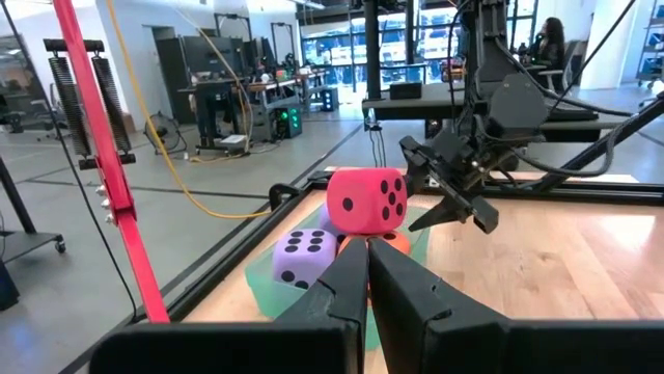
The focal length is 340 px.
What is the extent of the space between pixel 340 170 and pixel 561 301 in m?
0.32

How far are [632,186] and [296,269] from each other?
2.313ft

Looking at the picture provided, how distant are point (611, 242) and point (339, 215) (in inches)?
17.24

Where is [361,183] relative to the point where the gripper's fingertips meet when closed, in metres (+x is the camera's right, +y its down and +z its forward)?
(0.022, -0.027, 0.294)

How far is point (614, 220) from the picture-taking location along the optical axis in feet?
1.90

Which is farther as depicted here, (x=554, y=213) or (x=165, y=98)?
(x=165, y=98)

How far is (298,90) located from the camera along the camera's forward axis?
17.679ft

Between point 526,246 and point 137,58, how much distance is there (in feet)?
18.43

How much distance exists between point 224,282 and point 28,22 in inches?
227.62

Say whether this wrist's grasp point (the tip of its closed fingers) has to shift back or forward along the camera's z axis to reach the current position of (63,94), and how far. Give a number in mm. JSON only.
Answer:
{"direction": "forward", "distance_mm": 114}

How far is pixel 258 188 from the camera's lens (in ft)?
10.40

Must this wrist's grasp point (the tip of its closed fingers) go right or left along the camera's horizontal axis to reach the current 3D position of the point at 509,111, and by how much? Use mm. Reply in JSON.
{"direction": "right", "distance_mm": 192}

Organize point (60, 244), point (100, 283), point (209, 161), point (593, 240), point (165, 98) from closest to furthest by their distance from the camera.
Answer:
point (593, 240) → point (100, 283) → point (60, 244) → point (209, 161) → point (165, 98)

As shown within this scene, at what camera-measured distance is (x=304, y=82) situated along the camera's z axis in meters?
5.30

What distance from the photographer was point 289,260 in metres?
0.40

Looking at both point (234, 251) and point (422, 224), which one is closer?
point (422, 224)

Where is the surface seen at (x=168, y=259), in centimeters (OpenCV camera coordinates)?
(-106.9, 44.3, 215.0)

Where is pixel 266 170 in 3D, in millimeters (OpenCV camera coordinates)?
(-738, -207, 3618)

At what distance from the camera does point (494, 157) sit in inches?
17.04

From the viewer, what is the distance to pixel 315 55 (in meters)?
5.25

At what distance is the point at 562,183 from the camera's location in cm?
70.0

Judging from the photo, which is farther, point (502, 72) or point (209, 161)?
point (209, 161)

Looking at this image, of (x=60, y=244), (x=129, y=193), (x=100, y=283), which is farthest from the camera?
(x=60, y=244)

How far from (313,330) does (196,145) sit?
4901 mm

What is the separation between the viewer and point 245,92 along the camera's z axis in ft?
14.11

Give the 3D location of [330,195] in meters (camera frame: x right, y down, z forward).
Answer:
(-0.006, 0.007, 0.435)

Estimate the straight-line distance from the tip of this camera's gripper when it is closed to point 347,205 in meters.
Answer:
0.31
